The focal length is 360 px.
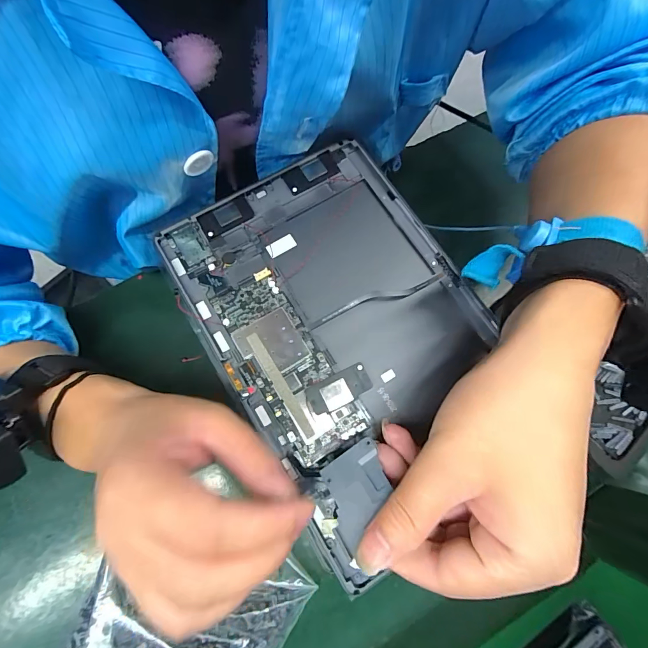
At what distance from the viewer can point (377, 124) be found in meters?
0.268

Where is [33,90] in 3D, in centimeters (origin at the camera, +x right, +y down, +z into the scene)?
(-12.8, -10.3, 15.9)

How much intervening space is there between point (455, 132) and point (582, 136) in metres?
0.177

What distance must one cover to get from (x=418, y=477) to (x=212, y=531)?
0.264ft

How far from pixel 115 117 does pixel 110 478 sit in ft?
0.539

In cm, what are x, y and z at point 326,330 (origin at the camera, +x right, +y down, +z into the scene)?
(0.2, 0.4, 23.7)

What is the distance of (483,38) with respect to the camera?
22.1 centimetres

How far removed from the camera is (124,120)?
176mm

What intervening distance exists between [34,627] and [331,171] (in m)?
0.396

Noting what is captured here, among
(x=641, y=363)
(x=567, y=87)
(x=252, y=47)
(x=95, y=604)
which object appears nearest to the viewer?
(x=641, y=363)

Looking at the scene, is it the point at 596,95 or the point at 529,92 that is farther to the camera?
the point at 529,92

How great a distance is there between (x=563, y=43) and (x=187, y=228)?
0.255m

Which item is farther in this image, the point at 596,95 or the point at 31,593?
the point at 31,593

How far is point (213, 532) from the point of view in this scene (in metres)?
0.129

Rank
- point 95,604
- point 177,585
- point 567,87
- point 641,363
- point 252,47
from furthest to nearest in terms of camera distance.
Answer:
point 95,604 > point 567,87 > point 252,47 > point 641,363 > point 177,585

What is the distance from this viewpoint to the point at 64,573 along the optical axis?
0.873 ft

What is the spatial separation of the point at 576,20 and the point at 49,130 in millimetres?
281

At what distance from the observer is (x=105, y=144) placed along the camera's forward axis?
0.178m

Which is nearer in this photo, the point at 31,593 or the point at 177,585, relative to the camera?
the point at 177,585

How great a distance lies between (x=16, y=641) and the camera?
258 mm

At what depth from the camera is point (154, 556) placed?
135 mm

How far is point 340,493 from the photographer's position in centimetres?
17.2

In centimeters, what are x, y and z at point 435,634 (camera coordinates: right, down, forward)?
(8.3, 23.1, 26.8)
